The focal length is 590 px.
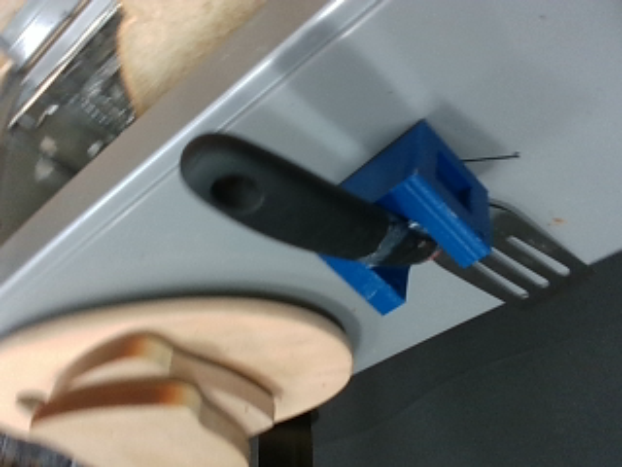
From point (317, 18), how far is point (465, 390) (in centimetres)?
35.0

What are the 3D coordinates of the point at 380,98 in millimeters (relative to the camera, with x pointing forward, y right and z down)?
(212, 21, -47)

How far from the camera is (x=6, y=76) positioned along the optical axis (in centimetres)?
39.4

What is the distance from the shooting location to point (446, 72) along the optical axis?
206 mm

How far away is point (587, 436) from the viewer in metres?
0.390

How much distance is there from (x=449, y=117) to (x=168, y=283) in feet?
0.491

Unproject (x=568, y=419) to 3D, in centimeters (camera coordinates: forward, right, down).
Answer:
(40.3, 16.7, 12.7)

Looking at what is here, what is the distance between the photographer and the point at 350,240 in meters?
0.182

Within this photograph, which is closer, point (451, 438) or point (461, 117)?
point (461, 117)

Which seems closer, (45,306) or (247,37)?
(247,37)

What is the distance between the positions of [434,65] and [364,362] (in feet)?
0.640

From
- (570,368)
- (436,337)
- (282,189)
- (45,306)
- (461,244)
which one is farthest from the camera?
(436,337)

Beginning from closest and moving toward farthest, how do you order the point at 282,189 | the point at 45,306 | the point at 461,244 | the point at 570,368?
the point at 282,189, the point at 461,244, the point at 45,306, the point at 570,368

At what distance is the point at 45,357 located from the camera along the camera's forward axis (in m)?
0.288

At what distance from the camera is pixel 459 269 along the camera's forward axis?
0.914ft

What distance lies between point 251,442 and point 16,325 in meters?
0.145

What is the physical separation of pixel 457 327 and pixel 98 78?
332 millimetres

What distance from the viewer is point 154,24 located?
293 millimetres

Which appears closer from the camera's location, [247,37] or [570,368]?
[247,37]

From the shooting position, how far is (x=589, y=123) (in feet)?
0.736

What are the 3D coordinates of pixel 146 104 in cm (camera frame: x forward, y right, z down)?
(32.5, -9.4, -6.9)

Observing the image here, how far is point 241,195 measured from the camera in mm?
159

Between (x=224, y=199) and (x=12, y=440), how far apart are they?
65.1cm
